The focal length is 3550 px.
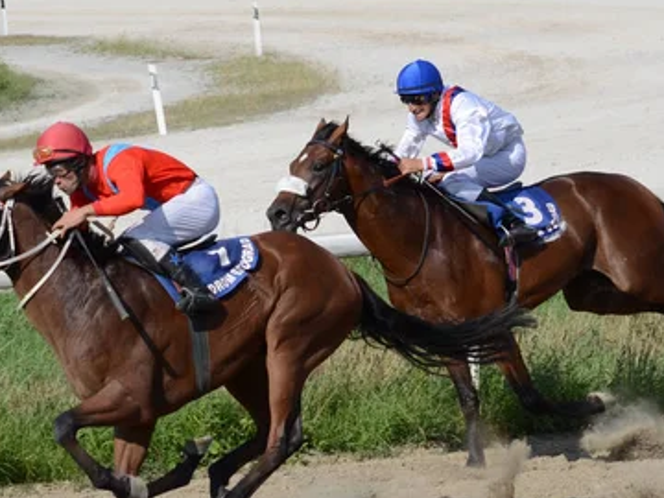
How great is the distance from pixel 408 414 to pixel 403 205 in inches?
50.6

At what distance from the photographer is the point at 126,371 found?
14.1 metres

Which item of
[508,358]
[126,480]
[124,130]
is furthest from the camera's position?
[124,130]

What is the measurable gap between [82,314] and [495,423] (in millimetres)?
4578

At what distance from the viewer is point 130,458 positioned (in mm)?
14353

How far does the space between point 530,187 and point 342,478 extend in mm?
2510

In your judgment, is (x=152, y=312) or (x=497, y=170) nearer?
(x=152, y=312)

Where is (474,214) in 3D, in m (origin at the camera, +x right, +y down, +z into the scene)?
(0.70, -0.17, 17.54)

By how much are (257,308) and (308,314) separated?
24 cm

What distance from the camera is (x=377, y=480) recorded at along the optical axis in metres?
16.6

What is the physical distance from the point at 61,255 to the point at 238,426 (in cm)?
368

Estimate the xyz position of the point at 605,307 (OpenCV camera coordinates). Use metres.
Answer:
(1.44, 0.31, 18.71)

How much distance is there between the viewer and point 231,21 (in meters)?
61.1

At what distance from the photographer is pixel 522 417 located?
60.0 feet

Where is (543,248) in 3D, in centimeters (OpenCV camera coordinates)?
(106, 0, 1787)

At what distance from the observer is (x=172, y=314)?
14.4 metres

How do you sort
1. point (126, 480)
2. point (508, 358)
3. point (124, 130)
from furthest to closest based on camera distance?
point (124, 130)
point (508, 358)
point (126, 480)

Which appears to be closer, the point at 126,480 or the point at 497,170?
the point at 126,480

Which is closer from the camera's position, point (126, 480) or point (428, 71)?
point (126, 480)

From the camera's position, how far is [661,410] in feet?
60.7

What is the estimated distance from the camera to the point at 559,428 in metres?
18.3

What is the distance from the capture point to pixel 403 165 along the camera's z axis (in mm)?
17228

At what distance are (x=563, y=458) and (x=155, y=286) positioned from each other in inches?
140
